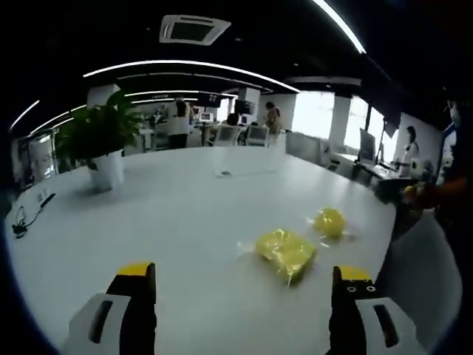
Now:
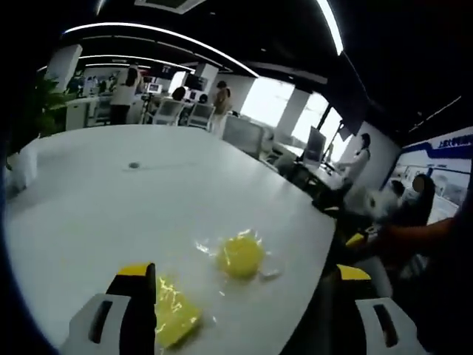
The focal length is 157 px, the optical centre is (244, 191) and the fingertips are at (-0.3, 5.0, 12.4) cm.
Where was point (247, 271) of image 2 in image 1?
[339, 228]
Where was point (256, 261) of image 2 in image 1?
[342, 226]
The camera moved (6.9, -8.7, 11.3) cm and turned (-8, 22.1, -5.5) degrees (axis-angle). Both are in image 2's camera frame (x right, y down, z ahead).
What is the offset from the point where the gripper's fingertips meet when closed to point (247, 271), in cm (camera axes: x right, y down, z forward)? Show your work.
Match in image 1: (339, 228)
Lens distortion: large, but it mostly cancels out here
With the camera's turn undone = (339, 228) rotated by (8, -22.1, 5.5) degrees = (266, 207)
Shift in y = 207 − 271 = -64 px
Pixels from centre = 207 − 191 = 16 px
Depth = (focal length × move down − pixels from centre × move ahead) / shift = (157 × (-8.7) − 16 × 11.3) / (-64) = (-1365.9 − 180.8) / (-64) = -1546.7 / (-64) = 24.2 cm
Right of the camera ≈ 0.5 cm
Down from the camera ≈ 13.7 cm
From the fingertips = (right, down, depth) − fingertips = (0.5, 13.7, 24.2) − (-0.3, 5.0, 12.4) = (0.8, 8.7, 11.8) cm
Between the fingers? no
